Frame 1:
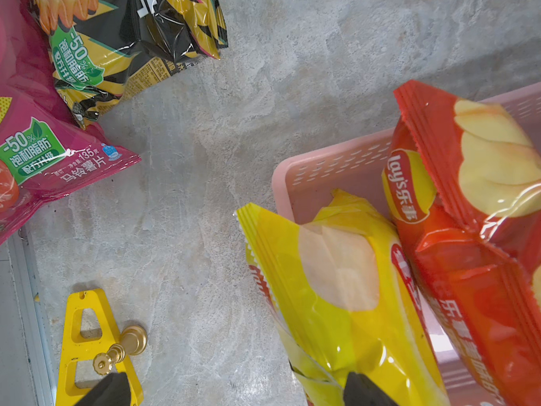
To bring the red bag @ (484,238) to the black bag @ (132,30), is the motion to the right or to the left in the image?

Left.

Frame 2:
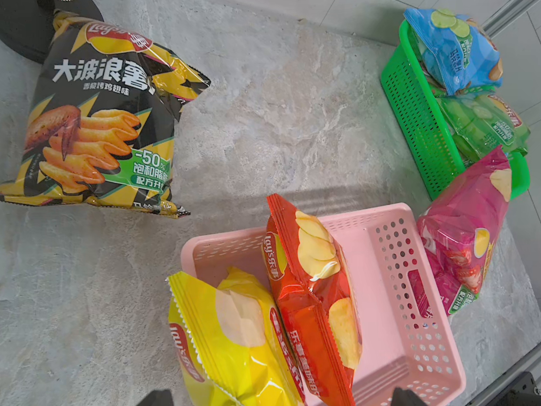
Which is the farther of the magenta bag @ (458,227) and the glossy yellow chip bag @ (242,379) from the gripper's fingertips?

The magenta bag.

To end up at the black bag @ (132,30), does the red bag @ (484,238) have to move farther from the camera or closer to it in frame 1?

Farther.

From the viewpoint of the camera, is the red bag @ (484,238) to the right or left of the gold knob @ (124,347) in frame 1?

Right.

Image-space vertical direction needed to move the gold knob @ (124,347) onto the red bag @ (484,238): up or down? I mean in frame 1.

Up.

